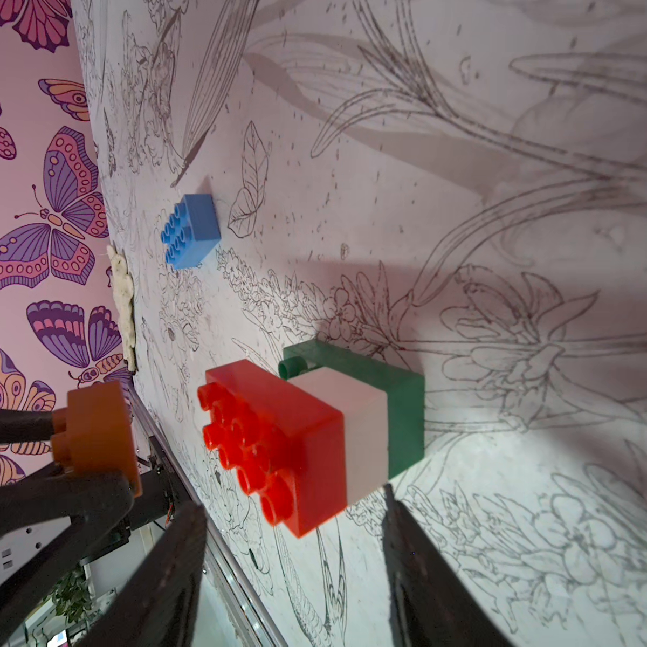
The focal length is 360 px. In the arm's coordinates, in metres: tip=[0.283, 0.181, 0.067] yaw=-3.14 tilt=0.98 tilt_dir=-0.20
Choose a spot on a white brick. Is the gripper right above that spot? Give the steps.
White brick: pixel (360, 427)
Spot straight below the gripper: (439, 439)
Offset right in the picture ≈ -0.007 m
Offset up in the picture ≈ 0.012 m
Picture right, in the arm's axes = (cos(yaw), sin(yaw)) = (cos(-3.14), sin(-3.14)) = (-1.000, -0.002)
Picture up, in the arm's axes = (-sin(yaw), cos(yaw)) = (0.002, -1.000)
Move = offset right × picture right + offset up × picture up = -0.007 × (-1.000, -0.002) + 0.012 × (0.002, -1.000) = (0.007, -0.012) m
New position = tip + move = (0.283, 0.181) + (0.007, -0.012) = (0.290, 0.169) m
Length of the move = √(0.007² + (-0.012)²) = 0.014 m
Lined up (within 0.02 m)? 0.014 < 0.02, so yes
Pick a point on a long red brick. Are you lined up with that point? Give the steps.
Long red brick: pixel (287, 448)
Spot straight below the gripper: (439, 439)
Offset right in the picture ≈ -0.009 m
Offset up in the picture ≈ 0.013 m (as if seen from straight overhead; perspective puts the point's pixel below the landing spot)
Picture right, in the arm's axes = (cos(yaw), sin(yaw)) = (cos(-3.14), sin(-3.14)) = (-1.000, -0.002)
Picture up, in the arm's axes = (-sin(yaw), cos(yaw)) = (0.002, -1.000)
Move = offset right × picture right + offset up × picture up = -0.009 × (-1.000, -0.002) + 0.013 × (0.002, -1.000) = (0.009, -0.013) m
New position = tip + move = (0.283, 0.181) + (0.009, -0.013) = (0.292, 0.168) m
Length of the move = √(0.009² + (-0.013)²) = 0.016 m
Lined up (within 0.02 m)? 0.016 < 0.02, so yes
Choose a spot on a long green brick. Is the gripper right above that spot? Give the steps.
Long green brick: pixel (378, 380)
Spot straight below the gripper: (439, 439)
Offset right in the picture ≈ -0.017 m
Offset up in the picture ≈ 0.018 m
Picture right, in the arm's axes = (cos(yaw), sin(yaw)) = (cos(-3.14), sin(-3.14)) = (-1.000, -0.002)
Picture up, in the arm's axes = (-sin(yaw), cos(yaw)) = (0.002, -1.000)
Move = offset right × picture right + offset up × picture up = -0.017 × (-1.000, -0.002) + 0.018 × (0.002, -1.000) = (0.017, -0.018) m
New position = tip + move = (0.283, 0.181) + (0.017, -0.018) = (0.300, 0.163) m
Length of the move = √(0.017² + (-0.018)²) = 0.025 m
Lined up (within 0.02 m)? 0.025 ≥ 0.02, so no
